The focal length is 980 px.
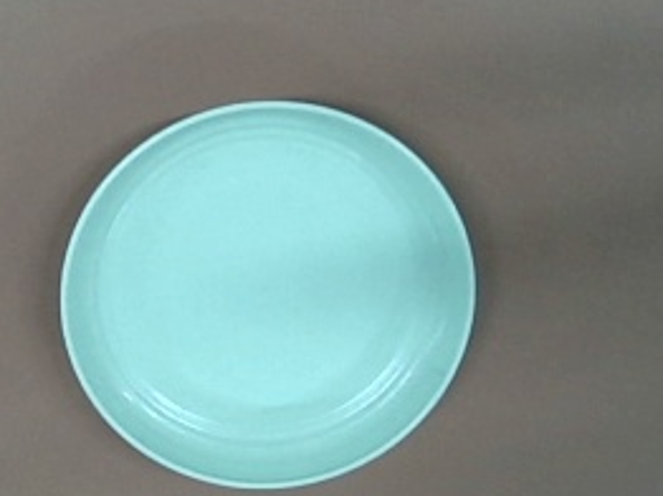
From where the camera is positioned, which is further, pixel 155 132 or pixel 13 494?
pixel 13 494

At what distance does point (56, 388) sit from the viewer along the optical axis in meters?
0.497

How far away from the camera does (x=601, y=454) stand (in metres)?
0.549

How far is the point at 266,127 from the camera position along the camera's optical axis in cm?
46.2

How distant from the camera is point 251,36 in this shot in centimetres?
45.7

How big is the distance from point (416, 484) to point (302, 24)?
0.253m

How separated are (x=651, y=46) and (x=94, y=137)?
0.871 ft

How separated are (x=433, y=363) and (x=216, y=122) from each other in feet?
0.529

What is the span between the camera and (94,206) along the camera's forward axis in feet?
1.455

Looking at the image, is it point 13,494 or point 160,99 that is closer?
point 160,99

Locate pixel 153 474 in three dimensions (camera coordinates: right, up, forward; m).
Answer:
(-0.097, -0.122, 0.520)

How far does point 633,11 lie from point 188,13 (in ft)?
0.677

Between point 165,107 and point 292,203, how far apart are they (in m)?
0.077

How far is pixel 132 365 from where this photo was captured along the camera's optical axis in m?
0.488

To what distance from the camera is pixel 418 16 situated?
0.465 metres

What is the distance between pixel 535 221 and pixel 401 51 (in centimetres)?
10.9

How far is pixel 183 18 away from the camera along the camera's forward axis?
1.476 ft

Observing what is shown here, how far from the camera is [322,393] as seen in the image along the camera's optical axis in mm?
512

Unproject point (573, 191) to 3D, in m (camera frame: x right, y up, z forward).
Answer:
(0.116, 0.028, 0.501)

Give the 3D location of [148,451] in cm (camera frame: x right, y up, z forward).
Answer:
(-9.2, -10.2, 48.3)
